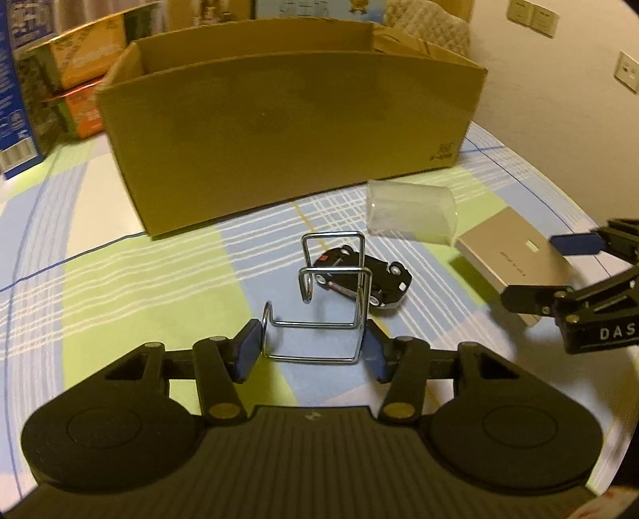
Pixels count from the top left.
Less than 7 centimetres between the lens and the spot at pixel x=184, y=452? Yes or no? -> yes
Less than 2 centimetres between the lens and the spot at pixel x=178, y=437? Yes or no? -> no
Less than 40 centimetres between the lens and the spot at pixel x=544, y=335? Yes or no? -> yes
Less than 5 centimetres between the lens and the spot at pixel x=218, y=355? Yes or no? -> no
Less than 8 centimetres between the lens and the spot at pixel x=342, y=347? Yes or no? -> no
Less than 9 centimetres between the lens and the spot at pixel x=417, y=241? Yes or no? -> no
From this vantage point, how far off is the spot at pixel x=152, y=267? A rough figure will do. -> It's about 20 centimetres away.
Find the distance between the spot at pixel x=544, y=335 and the spot at pixel x=218, y=355. A rough figure will do. -> Looks like 23 centimetres.
